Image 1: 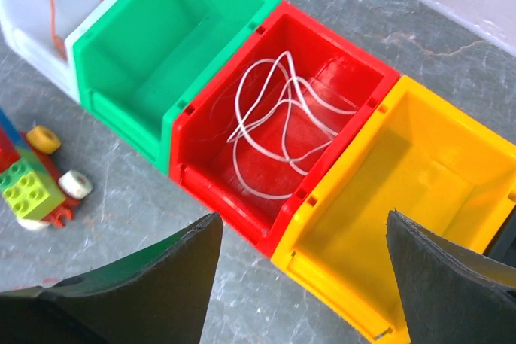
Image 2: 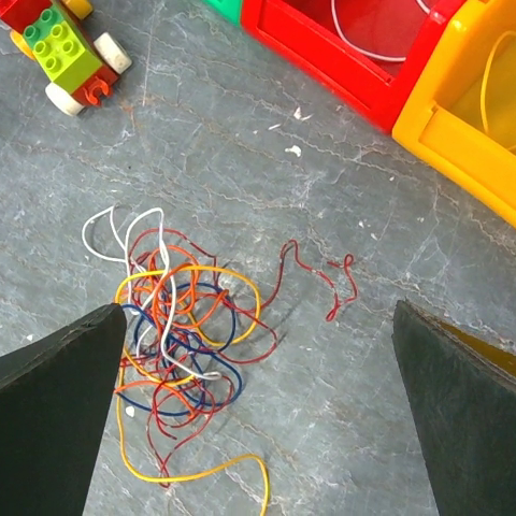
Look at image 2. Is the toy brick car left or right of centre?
Left.

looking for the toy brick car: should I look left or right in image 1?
Left.

